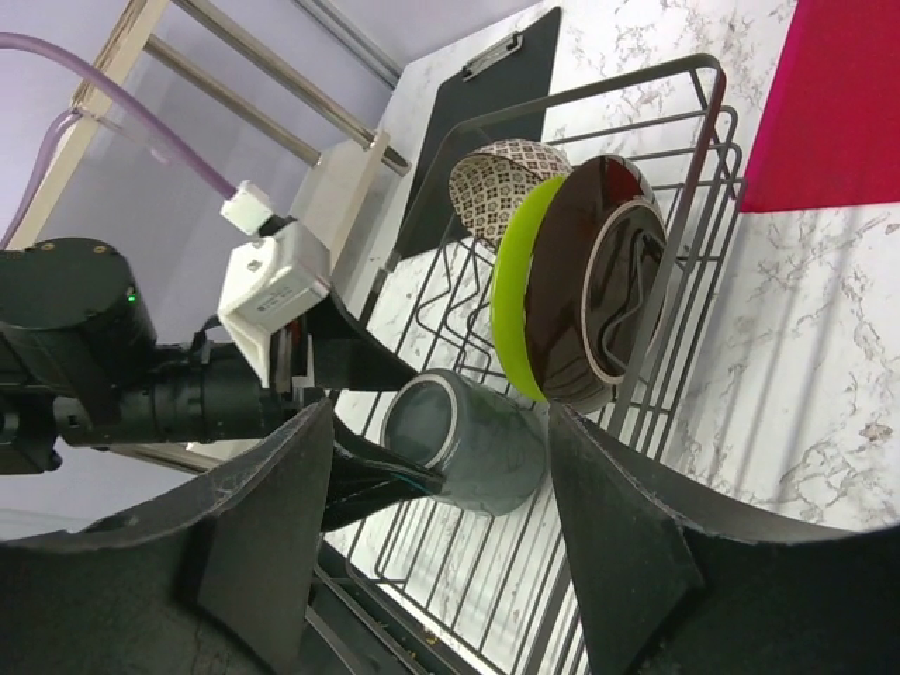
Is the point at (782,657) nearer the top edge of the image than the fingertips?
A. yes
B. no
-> B
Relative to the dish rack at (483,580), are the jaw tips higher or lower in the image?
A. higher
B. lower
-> A
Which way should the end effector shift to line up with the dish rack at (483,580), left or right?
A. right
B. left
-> A
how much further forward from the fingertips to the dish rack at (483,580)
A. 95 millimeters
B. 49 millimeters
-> B
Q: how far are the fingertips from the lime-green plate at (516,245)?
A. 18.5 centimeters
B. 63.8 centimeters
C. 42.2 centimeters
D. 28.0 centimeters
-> A
